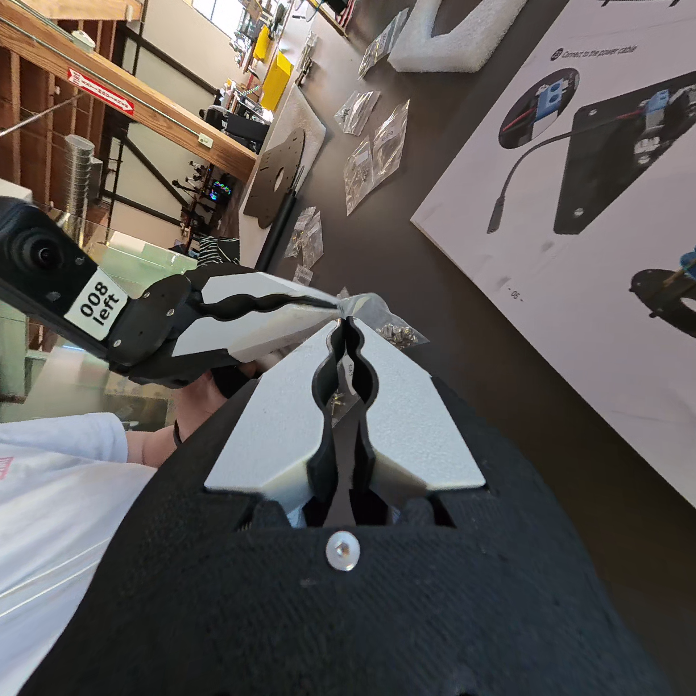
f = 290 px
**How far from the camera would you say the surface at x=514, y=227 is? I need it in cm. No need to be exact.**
13 cm

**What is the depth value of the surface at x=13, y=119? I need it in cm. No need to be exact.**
388 cm

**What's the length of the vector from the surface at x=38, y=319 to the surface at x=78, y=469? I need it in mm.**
163 mm

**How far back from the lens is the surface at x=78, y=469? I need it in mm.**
257 mm

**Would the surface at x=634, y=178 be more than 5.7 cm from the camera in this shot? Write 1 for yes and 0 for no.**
1

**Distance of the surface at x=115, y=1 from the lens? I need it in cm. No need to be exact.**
452 cm

